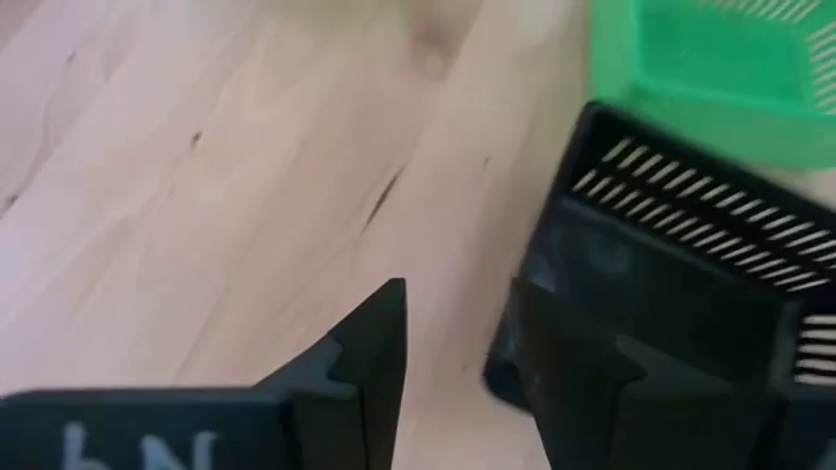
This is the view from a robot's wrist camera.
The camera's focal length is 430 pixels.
Q1. With 12 o'clock as straight ahead, which is closer to the direction of the black basket at <683, 252> for a viewer at the camera looking where it looks: 3 o'clock or 9 o'clock?
A1. 3 o'clock

Q2. Turning the picture 90 degrees anticlockwise into portrait, which half would hold the green basket at <715, 65>, the bottom or top?
A2. Top

